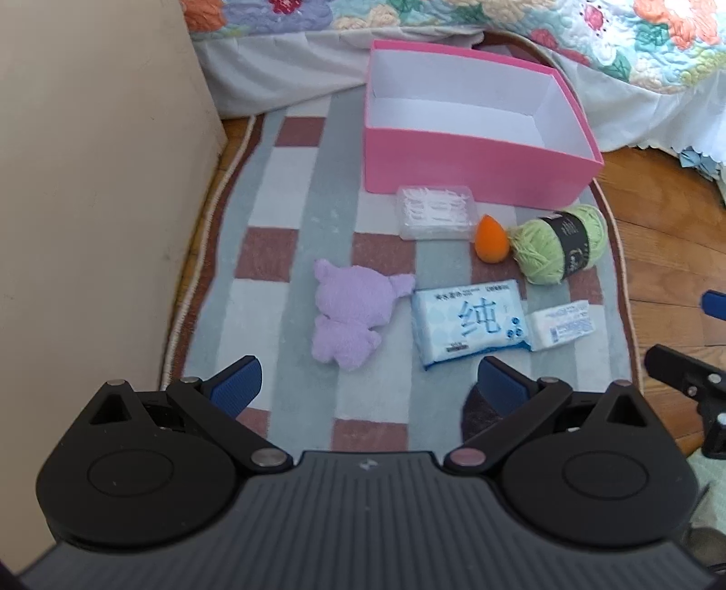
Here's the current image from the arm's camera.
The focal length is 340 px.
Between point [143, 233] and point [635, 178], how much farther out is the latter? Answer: Something like 17.8 centimeters.
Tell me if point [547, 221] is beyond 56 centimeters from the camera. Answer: No.
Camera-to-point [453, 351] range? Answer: Somewhere near 31.1 centimeters.
